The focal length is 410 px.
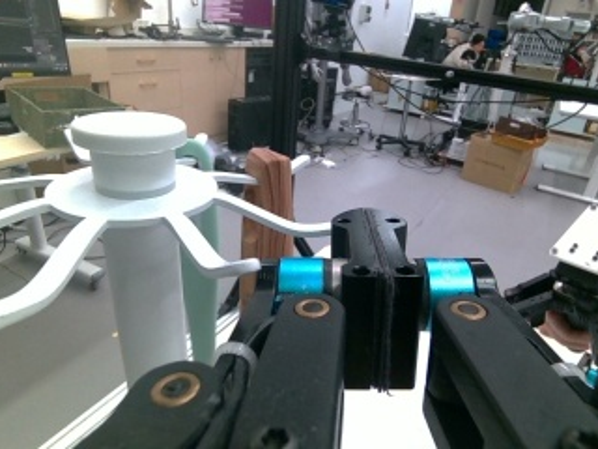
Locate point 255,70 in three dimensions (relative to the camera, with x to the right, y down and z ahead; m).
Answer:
(-0.374, -1.334, 3.536)

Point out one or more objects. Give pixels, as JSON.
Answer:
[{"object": "wooden handle", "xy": [268, 188]}, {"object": "mint-handled utensil", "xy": [199, 281]}]

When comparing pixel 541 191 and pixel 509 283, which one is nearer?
pixel 509 283

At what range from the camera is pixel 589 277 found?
38.8 centimetres

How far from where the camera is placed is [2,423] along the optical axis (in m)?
1.193

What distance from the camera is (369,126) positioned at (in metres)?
4.227

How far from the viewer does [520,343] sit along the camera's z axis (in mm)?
61

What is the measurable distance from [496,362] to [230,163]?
8.757 ft

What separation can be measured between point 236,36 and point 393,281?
12.726 ft

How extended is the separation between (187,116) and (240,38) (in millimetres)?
894

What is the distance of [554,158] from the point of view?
3.910 m

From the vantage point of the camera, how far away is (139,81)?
2777 millimetres

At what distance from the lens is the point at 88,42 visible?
2.441 metres

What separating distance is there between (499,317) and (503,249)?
2.471m

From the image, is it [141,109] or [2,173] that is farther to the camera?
[141,109]

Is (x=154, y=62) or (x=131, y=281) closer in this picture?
(x=131, y=281)

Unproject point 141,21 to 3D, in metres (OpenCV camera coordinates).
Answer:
(-1.118, -1.444, 2.947)

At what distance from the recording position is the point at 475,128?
3426mm
